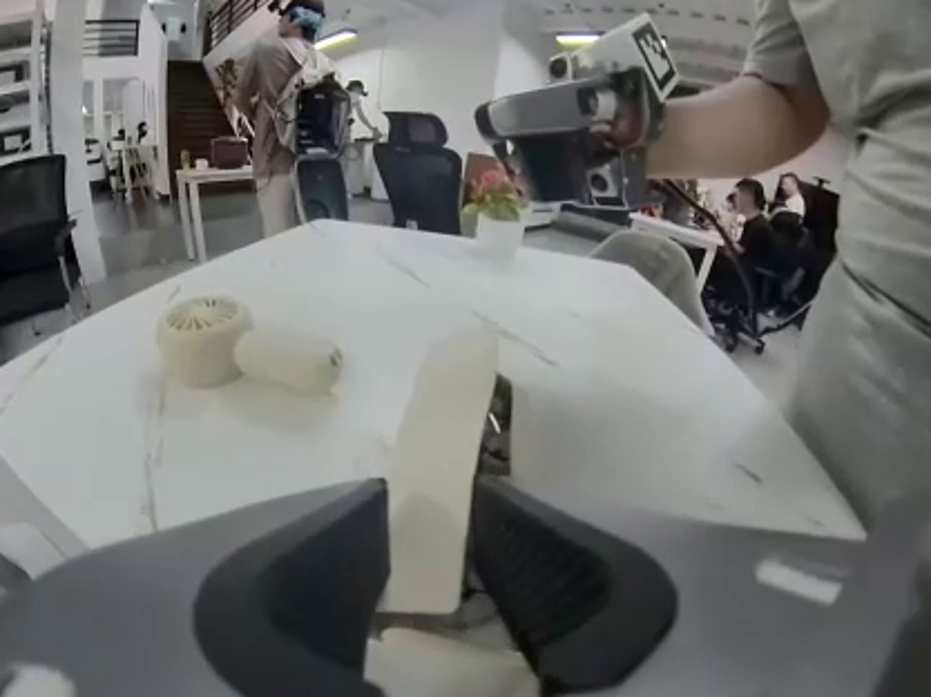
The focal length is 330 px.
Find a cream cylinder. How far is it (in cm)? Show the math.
Position in the image: (293, 358)
Edges: (281, 388), (293, 333)
Apparent size = sqrt((293 - 281)^2 + (388 - 333)^2) = 56 px
Actual size: about 3.7 cm
Depth = focal length * actual size / apparent size = 330 * 3.7 / 56 = 21.8 cm
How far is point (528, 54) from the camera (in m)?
3.36
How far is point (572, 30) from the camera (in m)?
3.17
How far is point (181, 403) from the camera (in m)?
0.20
